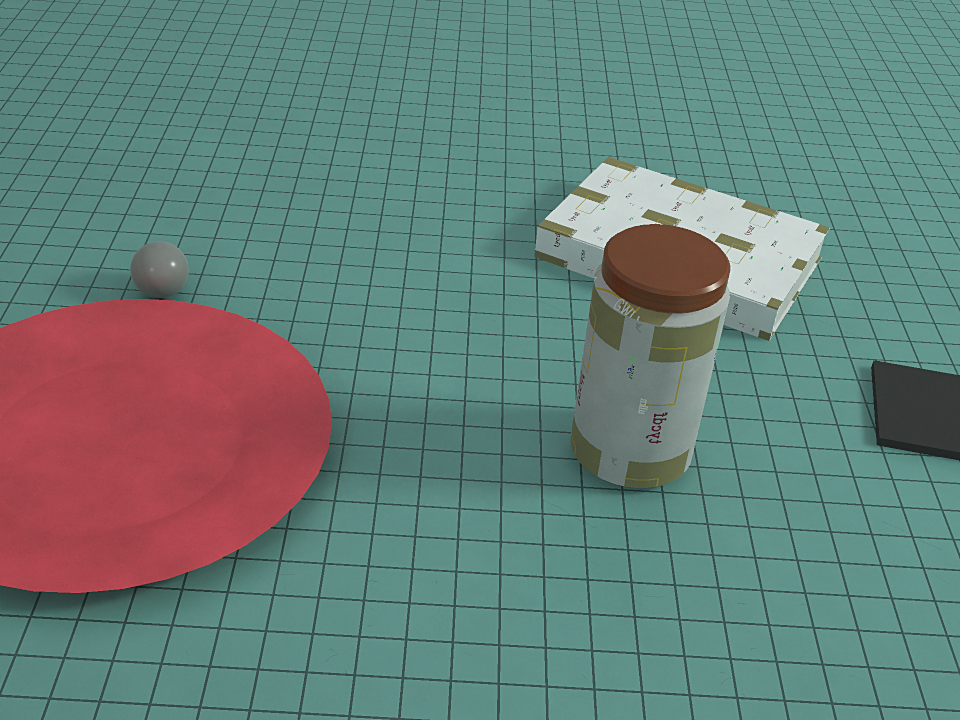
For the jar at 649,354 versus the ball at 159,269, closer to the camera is the jar.
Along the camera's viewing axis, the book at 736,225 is 93 centimeters out.
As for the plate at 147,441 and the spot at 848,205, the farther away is the spot at 848,205.
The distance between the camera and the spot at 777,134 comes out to 112 centimeters.
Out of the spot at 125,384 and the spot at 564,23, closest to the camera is the spot at 125,384.
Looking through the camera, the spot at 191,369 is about 79 centimeters away.
